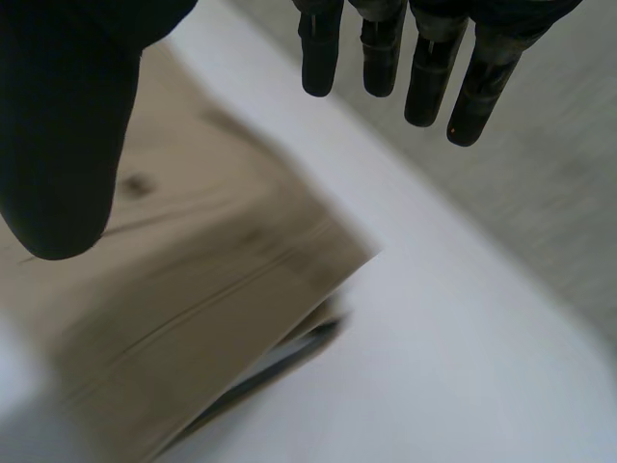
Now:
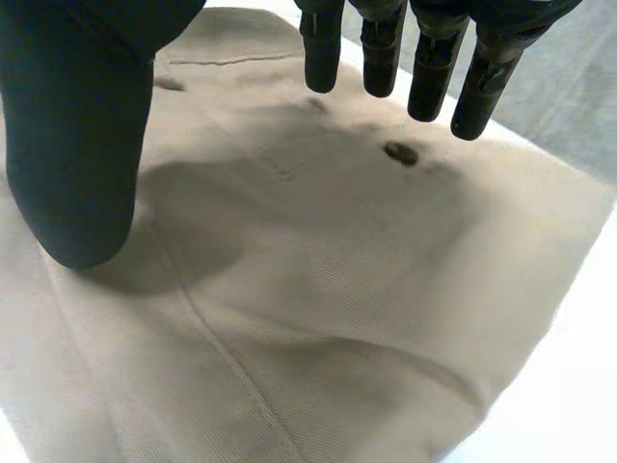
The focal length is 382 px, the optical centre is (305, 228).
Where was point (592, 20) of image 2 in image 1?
out of view
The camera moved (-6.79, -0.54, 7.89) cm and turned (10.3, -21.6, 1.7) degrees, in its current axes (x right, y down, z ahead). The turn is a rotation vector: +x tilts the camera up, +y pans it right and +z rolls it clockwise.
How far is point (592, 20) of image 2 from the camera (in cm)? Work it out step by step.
In image 1: out of view, so can't triangulate
Depth ≈ 49.9 cm
